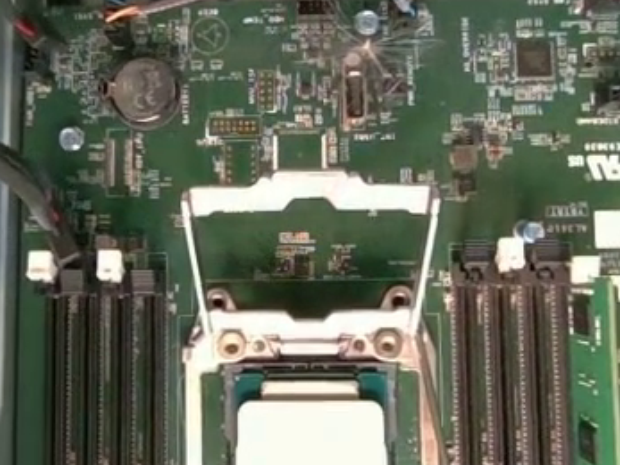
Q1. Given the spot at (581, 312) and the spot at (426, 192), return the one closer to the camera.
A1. The spot at (426, 192)

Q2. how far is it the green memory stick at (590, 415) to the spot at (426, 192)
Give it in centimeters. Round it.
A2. Approximately 8 centimetres

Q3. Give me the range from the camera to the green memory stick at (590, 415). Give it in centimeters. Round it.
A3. Approximately 20 centimetres

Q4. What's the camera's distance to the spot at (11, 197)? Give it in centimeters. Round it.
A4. Approximately 22 centimetres

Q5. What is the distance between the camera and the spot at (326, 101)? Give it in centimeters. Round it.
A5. Approximately 22 centimetres

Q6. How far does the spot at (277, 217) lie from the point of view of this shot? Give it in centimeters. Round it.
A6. Approximately 22 centimetres

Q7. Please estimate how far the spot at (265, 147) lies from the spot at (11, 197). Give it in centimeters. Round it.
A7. Approximately 8 centimetres

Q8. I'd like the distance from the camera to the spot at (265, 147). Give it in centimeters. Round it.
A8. Approximately 22 centimetres

